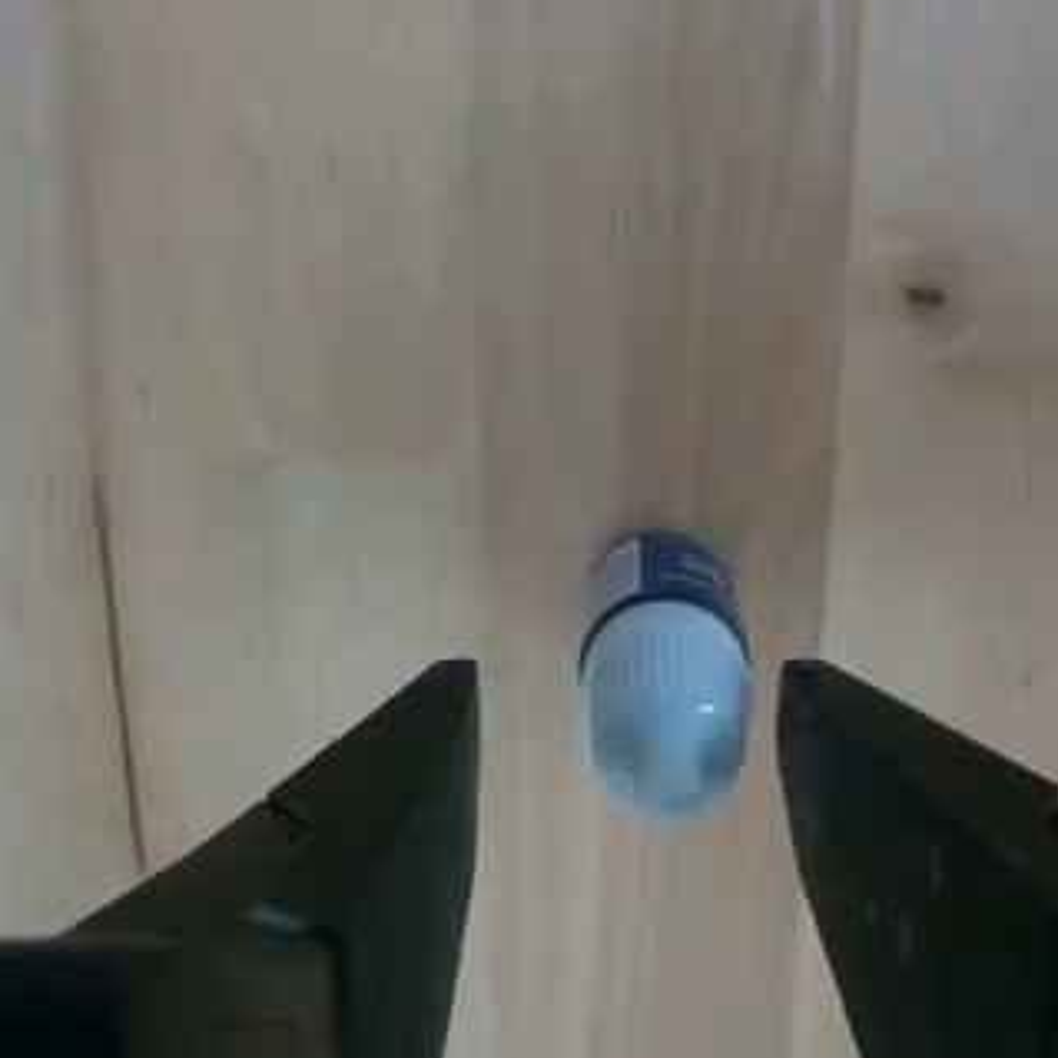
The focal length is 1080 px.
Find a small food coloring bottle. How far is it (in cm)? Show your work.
Pixel: (661, 681)
Edges: (578, 676), (754, 676)
Apparent span = 754 − 578 = 176 px
True span ≈ 1.8 cm
Depth = focal length × true span ÷ apparent span = 1080 × 1.8 ÷ 176 = 11.0 cm
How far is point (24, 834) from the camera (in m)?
0.157
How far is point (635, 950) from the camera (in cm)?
15.5
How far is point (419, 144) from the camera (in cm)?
12.4
